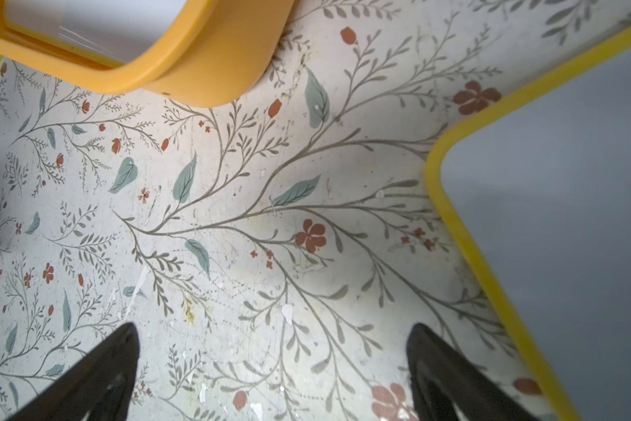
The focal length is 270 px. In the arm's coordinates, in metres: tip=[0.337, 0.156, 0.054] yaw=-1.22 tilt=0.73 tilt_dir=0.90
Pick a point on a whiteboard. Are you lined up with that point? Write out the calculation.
Whiteboard: pixel (558, 182)
Going straight down, the gripper lands at: (316, 306)
Offset right in the image ≈ 0.095 m
Offset up in the image ≈ 0.053 m
Image right, in the arm's axes = (cos(yaw), sin(yaw)) = (cos(-1.22), sin(-1.22)) = (0.344, -0.939)
Image up, in the arm's axes = (-sin(yaw), cos(yaw)) = (0.939, 0.344)
Move = offset right × image right + offset up × image up = 0.095 × (0.344, -0.939) + 0.053 × (0.939, 0.344) = (0.082, -0.071) m
Goal = tip + move = (0.337, 0.156) + (0.082, -0.071) = (0.419, 0.085) m
Distance to move = √(0.082² + (-0.071)²) = 0.108 m
Lined up (within 0.02 m)? 0.108 ≥ 0.02, so no
